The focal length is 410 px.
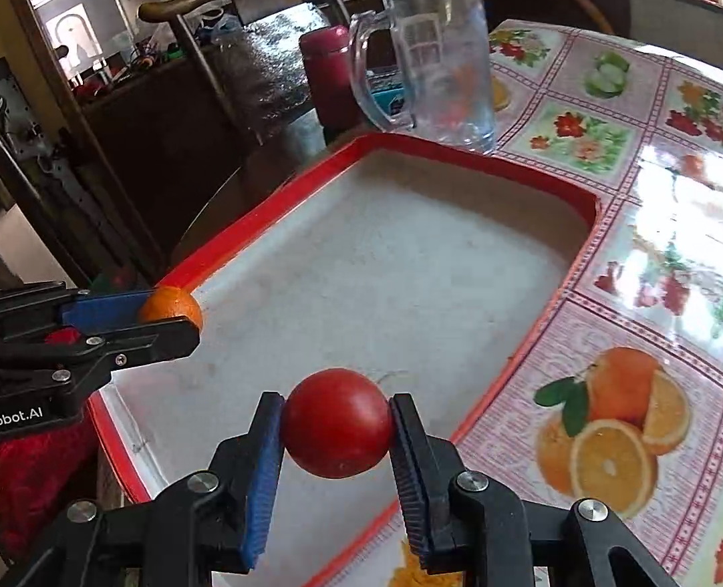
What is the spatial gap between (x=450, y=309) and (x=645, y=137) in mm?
282

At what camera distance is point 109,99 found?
0.88m

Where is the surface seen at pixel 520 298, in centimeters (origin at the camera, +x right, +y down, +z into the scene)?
(9.0, 0.3, 22.2)

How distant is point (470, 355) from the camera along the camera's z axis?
205 mm

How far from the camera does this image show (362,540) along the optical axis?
0.13 meters

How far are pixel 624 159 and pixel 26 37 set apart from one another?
1.24 meters

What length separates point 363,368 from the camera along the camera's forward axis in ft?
0.70

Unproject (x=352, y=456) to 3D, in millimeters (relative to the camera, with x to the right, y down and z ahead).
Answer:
(-2, 42, 100)

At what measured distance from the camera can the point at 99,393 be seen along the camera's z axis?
0.722 feet

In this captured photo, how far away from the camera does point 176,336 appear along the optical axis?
0.16 m

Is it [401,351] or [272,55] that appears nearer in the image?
[401,351]

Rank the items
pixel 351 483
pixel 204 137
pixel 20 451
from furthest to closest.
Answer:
pixel 204 137
pixel 20 451
pixel 351 483

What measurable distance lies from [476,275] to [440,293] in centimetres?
2.6

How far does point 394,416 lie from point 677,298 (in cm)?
20.7

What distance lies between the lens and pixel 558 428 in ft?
0.55

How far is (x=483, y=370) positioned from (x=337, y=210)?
0.17m

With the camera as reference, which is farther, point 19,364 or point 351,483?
point 351,483

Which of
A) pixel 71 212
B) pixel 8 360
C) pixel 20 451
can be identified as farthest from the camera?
pixel 71 212

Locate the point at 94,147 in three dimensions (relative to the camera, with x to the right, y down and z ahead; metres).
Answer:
(-0.734, -0.412, 0.917)

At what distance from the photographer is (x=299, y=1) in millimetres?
672

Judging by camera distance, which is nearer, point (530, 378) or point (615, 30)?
point (530, 378)

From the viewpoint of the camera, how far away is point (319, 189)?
322mm

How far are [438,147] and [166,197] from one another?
1.09 metres
